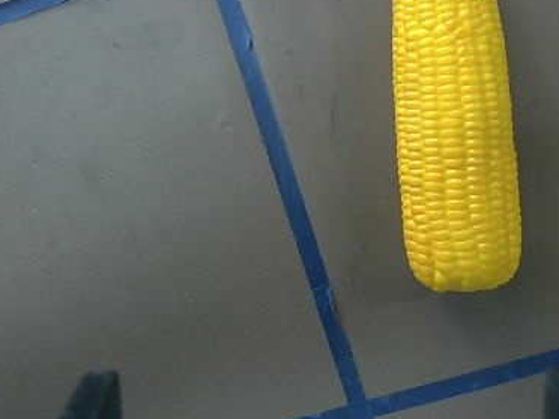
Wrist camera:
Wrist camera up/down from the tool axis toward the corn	up
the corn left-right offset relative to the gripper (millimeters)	right by 60
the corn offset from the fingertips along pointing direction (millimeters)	129
